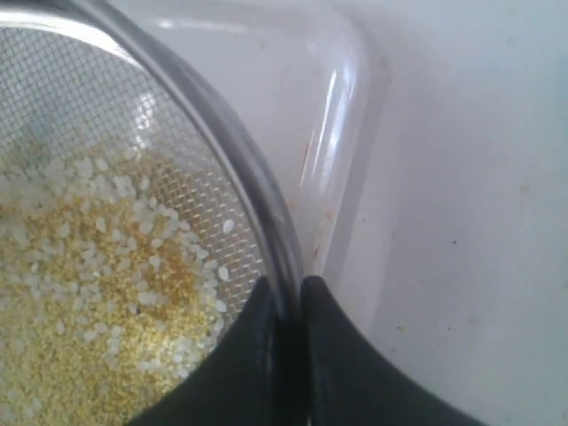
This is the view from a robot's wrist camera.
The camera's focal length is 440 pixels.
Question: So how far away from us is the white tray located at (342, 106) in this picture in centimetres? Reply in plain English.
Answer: The white tray located at (342, 106) sits 17.3 centimeters from the camera.

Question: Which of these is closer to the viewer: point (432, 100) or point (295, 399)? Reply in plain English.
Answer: Out of point (432, 100) and point (295, 399), closest to the camera is point (295, 399).

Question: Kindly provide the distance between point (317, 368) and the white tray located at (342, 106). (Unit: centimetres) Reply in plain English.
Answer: The real-world distance between point (317, 368) and the white tray located at (342, 106) is approximately 11.8 centimeters.

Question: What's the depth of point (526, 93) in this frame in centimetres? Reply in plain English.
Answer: Seen from the camera, point (526, 93) lies at a depth of 16.0 centimeters.

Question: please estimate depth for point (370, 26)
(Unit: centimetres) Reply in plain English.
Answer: Measured from the camera, point (370, 26) is 17.0 centimeters away.

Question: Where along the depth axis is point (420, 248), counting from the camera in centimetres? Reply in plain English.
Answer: The picture puts point (420, 248) at a depth of 17.5 centimeters.

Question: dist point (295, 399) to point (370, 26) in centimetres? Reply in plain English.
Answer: The actual distance between point (295, 399) and point (370, 26) is close to 13.5 centimeters.

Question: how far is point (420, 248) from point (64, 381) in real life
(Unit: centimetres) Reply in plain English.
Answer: distance from point (64, 381) to point (420, 248) is roughly 14.2 centimeters

